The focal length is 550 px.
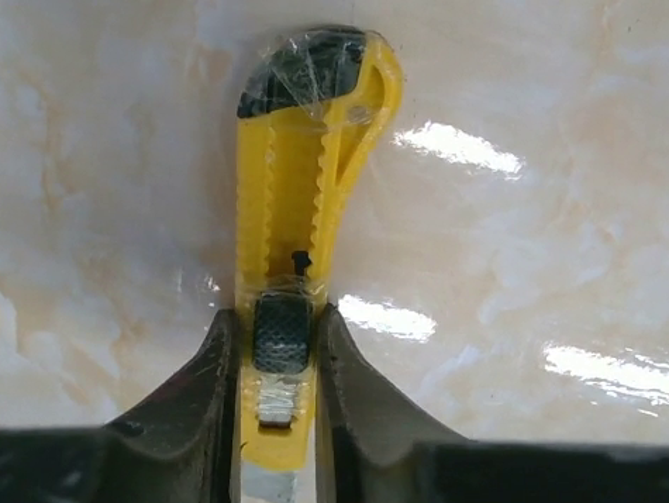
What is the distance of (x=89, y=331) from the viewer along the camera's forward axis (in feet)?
0.49

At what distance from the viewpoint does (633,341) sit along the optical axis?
0.16m

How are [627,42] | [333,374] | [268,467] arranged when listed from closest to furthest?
[333,374], [627,42], [268,467]

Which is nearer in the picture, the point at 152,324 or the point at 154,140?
the point at 154,140

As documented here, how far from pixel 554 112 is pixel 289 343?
8.2 centimetres

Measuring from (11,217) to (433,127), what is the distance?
10.4 centimetres

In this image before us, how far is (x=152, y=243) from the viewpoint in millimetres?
137

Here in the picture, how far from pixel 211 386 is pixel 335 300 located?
0.200 feet

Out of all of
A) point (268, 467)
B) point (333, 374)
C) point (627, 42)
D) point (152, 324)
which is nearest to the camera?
point (333, 374)

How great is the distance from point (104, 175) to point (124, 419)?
6.7 cm

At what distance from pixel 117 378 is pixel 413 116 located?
0.11 m

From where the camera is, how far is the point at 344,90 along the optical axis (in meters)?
0.11

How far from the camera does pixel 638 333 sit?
16.0 centimetres

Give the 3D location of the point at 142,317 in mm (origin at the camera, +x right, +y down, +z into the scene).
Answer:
(-52, 18, 148)

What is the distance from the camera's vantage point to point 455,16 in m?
0.11

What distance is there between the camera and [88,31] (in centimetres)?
11.1

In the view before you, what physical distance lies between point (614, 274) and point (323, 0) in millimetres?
102

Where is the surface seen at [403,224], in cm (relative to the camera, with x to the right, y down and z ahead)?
(1.7, -0.7, 13.8)

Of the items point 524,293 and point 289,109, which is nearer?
point 289,109

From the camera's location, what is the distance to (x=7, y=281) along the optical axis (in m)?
0.14

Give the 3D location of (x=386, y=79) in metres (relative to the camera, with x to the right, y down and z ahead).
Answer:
(0.011, -0.035, 0.114)

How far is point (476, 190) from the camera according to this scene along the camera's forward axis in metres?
0.14
